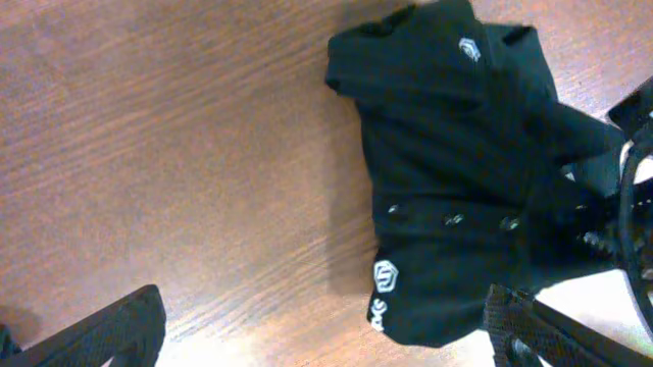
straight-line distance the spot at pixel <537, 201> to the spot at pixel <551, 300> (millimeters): 147
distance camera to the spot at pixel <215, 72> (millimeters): 246
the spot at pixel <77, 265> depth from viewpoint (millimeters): 251
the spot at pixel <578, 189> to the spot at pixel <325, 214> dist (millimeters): 195
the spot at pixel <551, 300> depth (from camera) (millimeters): 327
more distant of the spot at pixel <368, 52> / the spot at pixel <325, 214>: spot at pixel <325, 214>
